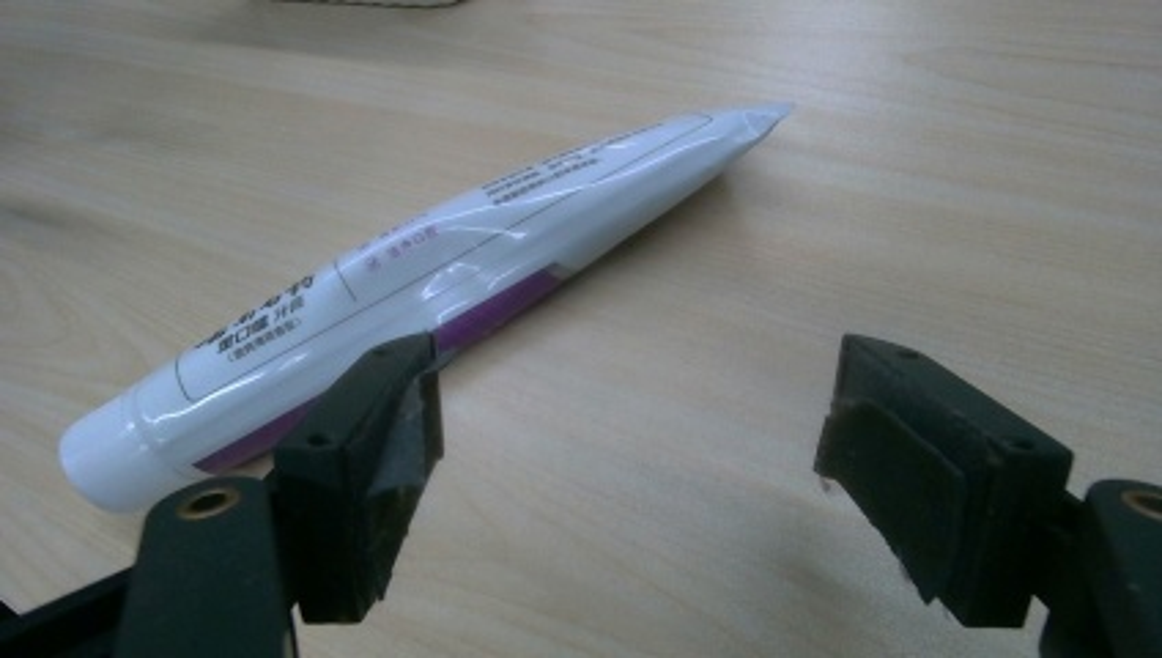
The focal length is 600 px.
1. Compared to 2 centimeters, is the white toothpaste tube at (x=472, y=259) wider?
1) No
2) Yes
2) Yes
